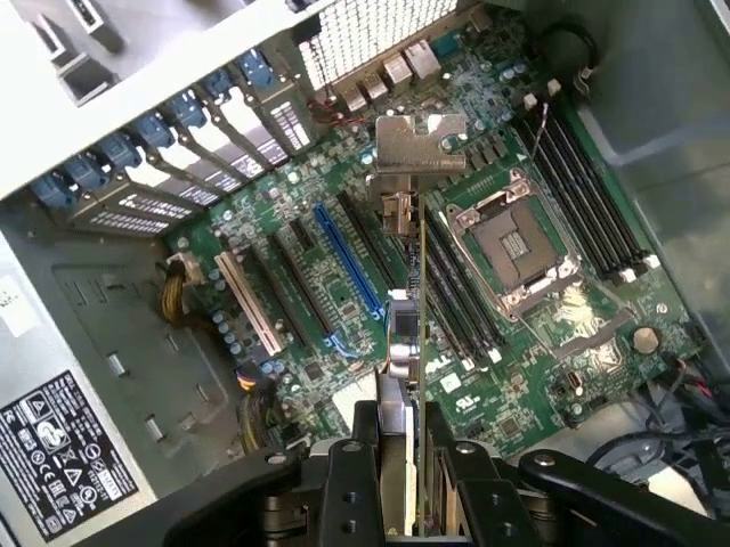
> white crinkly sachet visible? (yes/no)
No
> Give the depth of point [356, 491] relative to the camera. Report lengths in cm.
8.6 cm
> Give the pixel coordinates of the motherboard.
[342, 228]
